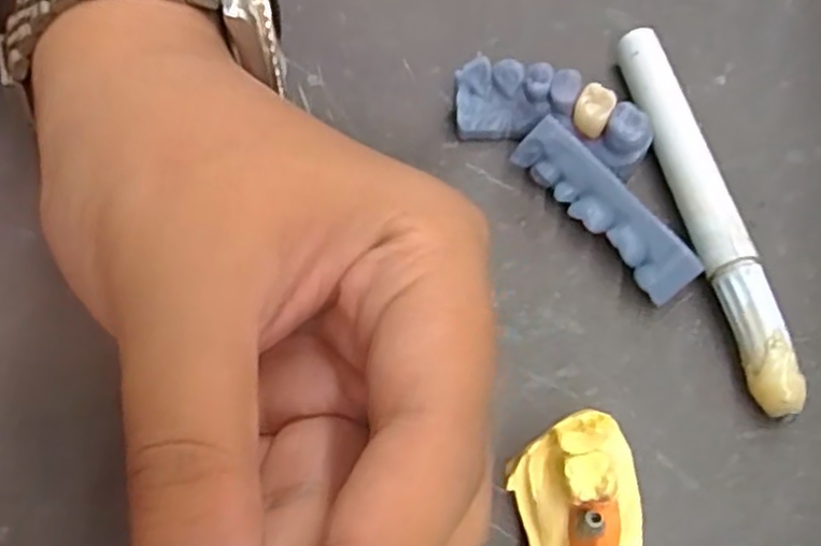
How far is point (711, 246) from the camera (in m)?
0.176
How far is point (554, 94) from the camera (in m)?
0.182
